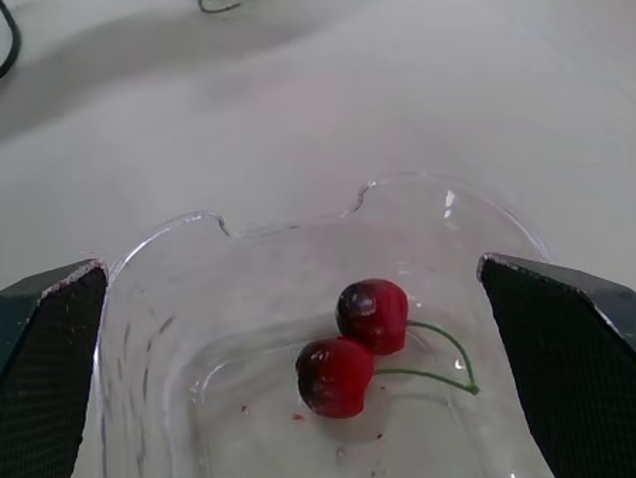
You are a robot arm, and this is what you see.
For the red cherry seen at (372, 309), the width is 2.8 cm.
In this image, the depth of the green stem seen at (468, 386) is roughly 22.3 cm.
